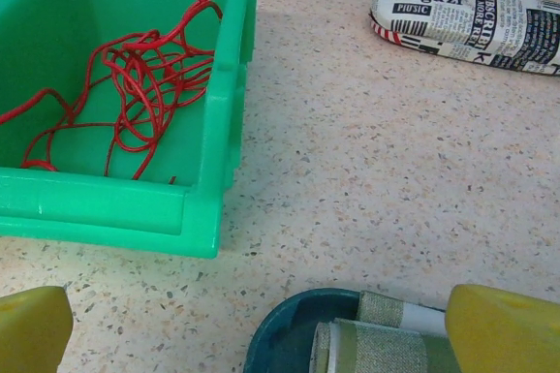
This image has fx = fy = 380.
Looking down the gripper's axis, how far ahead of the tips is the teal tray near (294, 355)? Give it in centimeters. 3.3 cm
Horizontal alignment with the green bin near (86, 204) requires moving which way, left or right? Left
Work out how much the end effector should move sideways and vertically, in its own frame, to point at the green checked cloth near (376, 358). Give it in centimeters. Right by 4.3 cm, down by 5.0 cm
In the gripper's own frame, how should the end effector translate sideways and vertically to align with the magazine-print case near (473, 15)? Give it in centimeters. Right by 16.2 cm, up by 4.8 cm
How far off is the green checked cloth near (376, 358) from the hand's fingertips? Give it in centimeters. 7.0 cm
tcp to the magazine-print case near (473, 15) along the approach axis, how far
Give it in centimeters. 23.2 cm
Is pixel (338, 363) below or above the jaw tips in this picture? Below
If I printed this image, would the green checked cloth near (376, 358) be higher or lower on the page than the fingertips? Lower
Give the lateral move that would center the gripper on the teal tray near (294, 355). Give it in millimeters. Right by 15 mm
